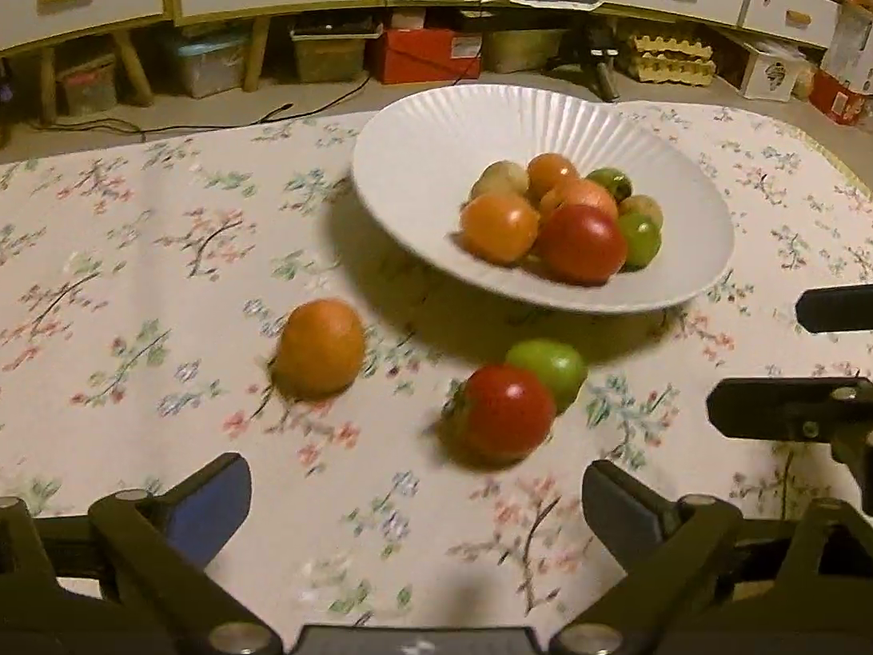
Which side of the image centre is crowded by the floral cloth at (68,327), left or right? Answer in JSON.
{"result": "left"}
If I pad the canvas so the floral cloth at (68,327) ends up centred, which side needs no padding, right or left? Answer in JSON.
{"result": "right"}
